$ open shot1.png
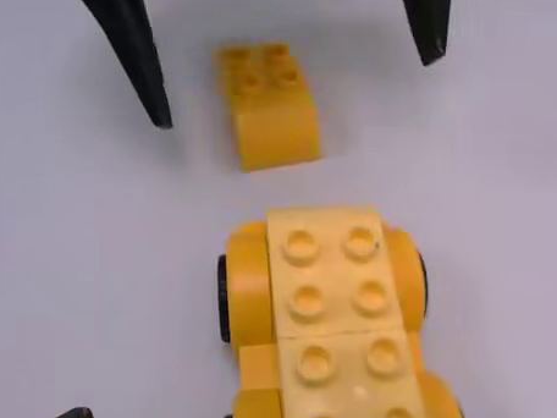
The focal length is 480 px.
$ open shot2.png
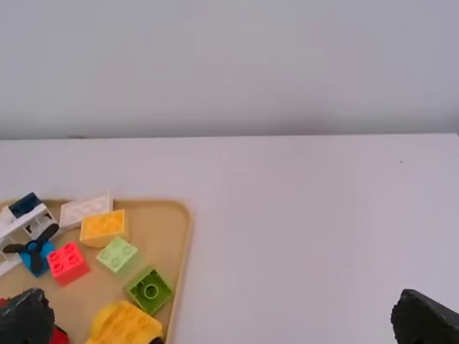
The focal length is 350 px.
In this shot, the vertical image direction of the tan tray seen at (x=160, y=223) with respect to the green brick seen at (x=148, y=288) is up.
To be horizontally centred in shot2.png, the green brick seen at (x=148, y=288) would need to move right.
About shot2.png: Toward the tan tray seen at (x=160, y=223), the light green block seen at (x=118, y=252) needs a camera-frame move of 3.6 cm to the right, 2.5 cm up and 4.4 cm forward.
